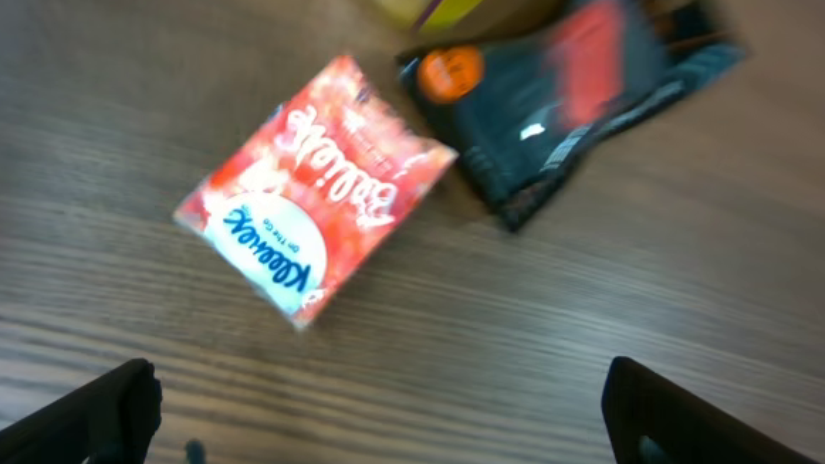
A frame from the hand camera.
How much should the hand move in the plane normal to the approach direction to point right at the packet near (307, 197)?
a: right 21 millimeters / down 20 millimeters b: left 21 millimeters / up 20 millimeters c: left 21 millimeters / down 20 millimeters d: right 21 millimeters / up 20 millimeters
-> b
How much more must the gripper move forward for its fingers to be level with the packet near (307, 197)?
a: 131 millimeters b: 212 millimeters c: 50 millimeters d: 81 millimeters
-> c
